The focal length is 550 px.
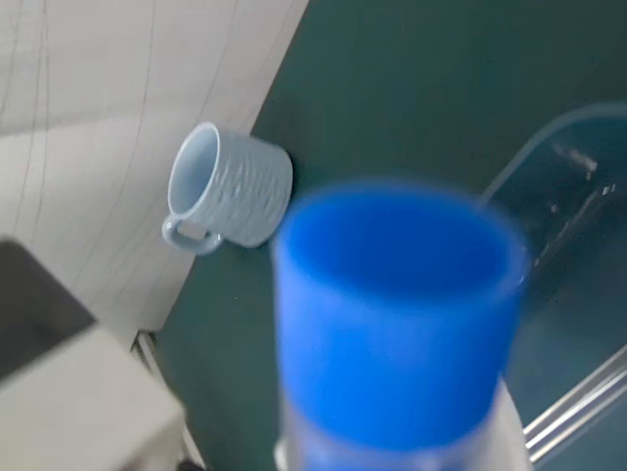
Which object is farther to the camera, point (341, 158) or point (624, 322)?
point (341, 158)

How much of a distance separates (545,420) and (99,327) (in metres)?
0.277

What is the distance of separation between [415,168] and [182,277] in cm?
37.8

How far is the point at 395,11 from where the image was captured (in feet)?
1.643

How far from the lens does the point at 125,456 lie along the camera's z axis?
8.3 cm

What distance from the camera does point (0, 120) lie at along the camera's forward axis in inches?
21.74

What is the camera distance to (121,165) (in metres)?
0.620

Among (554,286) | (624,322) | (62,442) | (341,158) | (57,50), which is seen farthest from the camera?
(57,50)

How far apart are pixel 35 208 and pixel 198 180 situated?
0.604 ft

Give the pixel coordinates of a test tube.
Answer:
[393, 317]

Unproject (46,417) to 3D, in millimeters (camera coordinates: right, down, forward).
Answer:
(-37, 24, 83)

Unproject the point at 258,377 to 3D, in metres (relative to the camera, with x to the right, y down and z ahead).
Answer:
(-0.047, 0.118, 0.510)

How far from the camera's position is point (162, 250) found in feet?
2.223

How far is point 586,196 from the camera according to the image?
0.993 ft

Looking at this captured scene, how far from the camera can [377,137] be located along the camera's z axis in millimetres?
474

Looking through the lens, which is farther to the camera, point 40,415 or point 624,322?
point 624,322

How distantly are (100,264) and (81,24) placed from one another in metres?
0.244

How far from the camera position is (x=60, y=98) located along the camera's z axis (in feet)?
1.866
